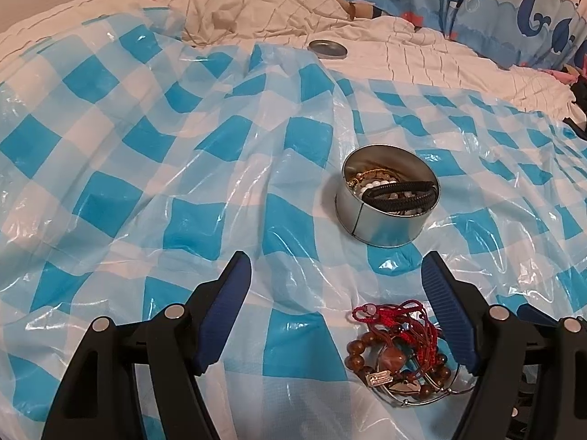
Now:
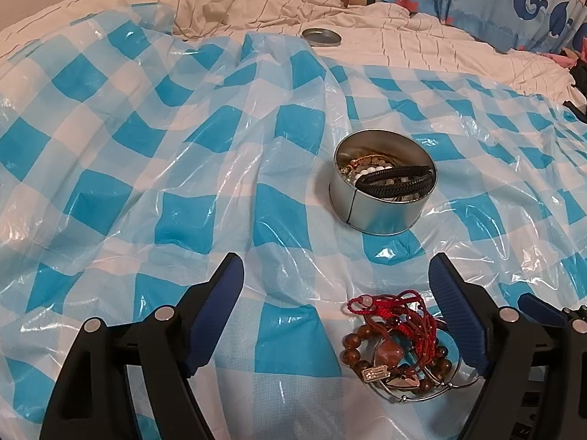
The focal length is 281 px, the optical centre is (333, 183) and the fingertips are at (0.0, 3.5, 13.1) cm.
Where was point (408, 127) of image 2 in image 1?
[412, 142]
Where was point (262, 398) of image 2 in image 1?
[271, 401]
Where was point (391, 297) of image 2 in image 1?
[394, 306]
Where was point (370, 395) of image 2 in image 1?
[374, 399]
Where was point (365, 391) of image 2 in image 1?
[369, 395]
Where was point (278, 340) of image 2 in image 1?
[286, 346]
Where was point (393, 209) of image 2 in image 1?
[397, 222]
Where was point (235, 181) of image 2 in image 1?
[244, 191]
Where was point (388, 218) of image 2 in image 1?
[392, 231]
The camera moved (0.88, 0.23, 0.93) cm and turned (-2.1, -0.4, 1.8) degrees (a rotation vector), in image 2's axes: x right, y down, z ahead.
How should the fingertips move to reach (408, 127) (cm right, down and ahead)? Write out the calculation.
Match in image 1: (412, 142)
Lens distortion: small
Corrected for the turn = (412, 142) rotated by (2.1, 0.4, -1.8) degrees = (413, 129)
Disparity in x = 413 − 408 = 5 px, too small to triangulate
Depth by eye ≈ 35.7 cm
Right of the camera ≈ 9.9 cm
Down from the camera ≈ -7.4 cm
Offset = (right, down, depth) − fingertips = (9.9, -7.4, 35.7) − (0.0, 3.5, 13.1) = (9.9, -10.9, 22.6) cm
Between the fingers? no
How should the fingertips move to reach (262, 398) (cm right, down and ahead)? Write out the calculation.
Match in image 1: (271, 401)
Lens distortion: too large to triangulate
Depth by eye ≈ 12.6 cm
Right of the camera ≈ -4.2 cm
Down from the camera ≈ 12.8 cm
Offset = (right, down, depth) − fingertips = (-4.2, 12.8, 12.6) − (0.0, 3.5, 13.1) = (-4.2, 9.3, -0.5) cm
Between the fingers? no
